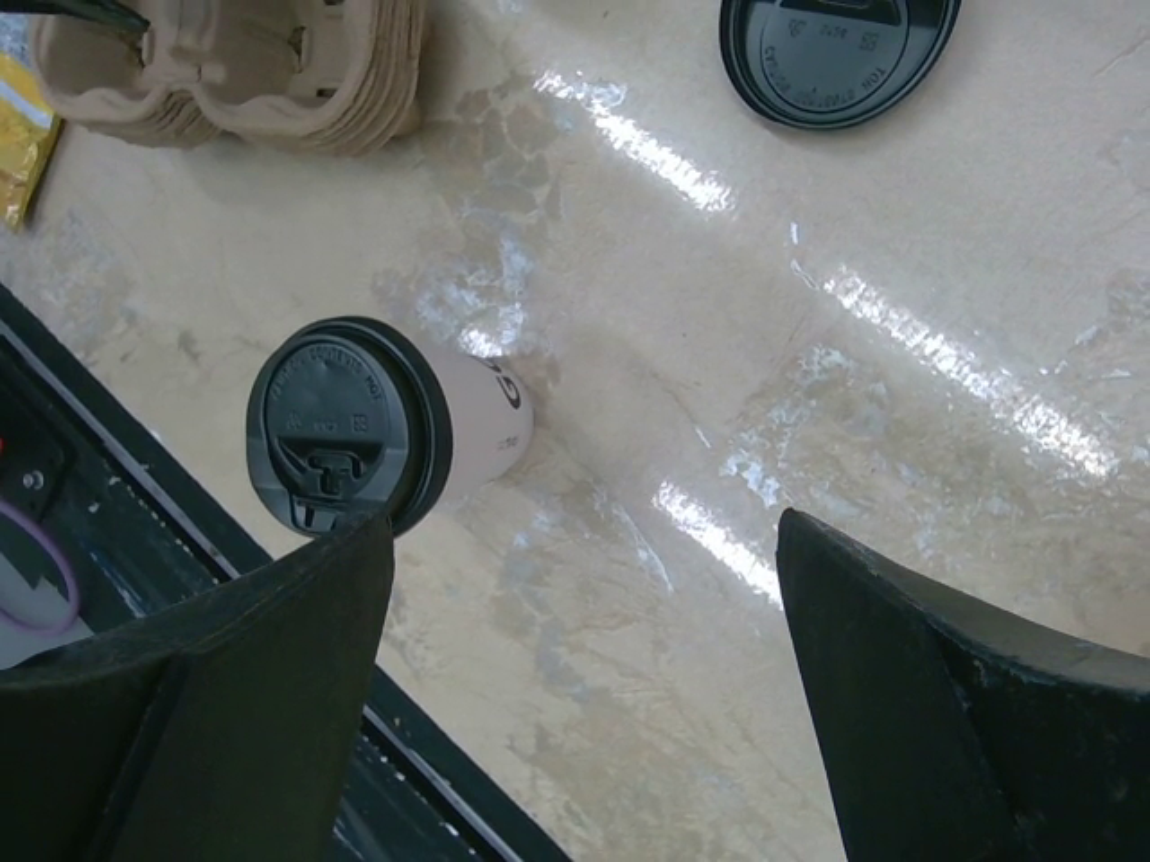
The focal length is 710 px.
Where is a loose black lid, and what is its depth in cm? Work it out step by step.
Location: (838, 52)
Opposite edges: (725, 65), (933, 65)
Span in the image = 933 - 725 = 208 px
Physical span ≈ 8.2 cm
Depth = focal length · physical span / span in the image = 710 · 8.2 / 208 = 28.0 cm
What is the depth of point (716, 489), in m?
0.332
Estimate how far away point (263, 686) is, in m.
0.090
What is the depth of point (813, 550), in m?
0.124
